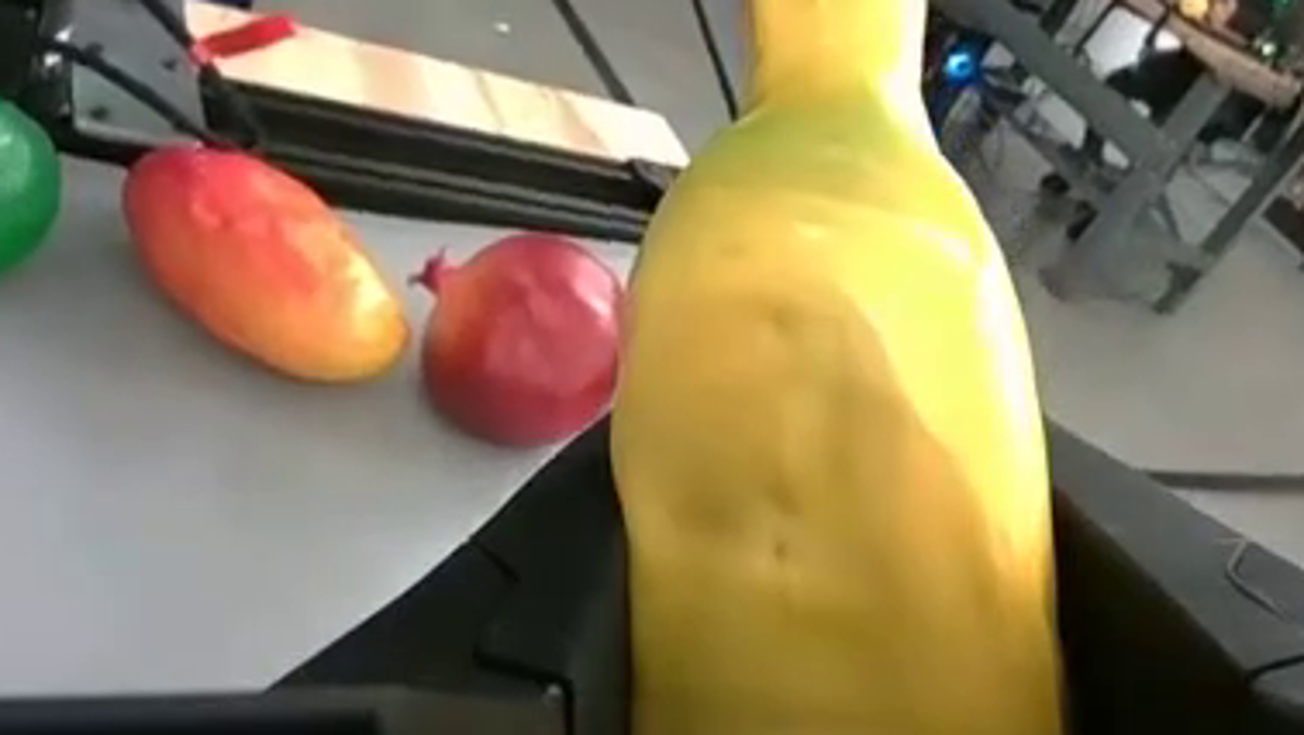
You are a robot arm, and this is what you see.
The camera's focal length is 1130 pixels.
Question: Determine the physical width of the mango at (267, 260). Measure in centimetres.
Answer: 5.9 cm

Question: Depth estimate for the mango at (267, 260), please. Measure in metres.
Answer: 0.387 m

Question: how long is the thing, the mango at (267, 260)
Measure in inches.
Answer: 4.3 in

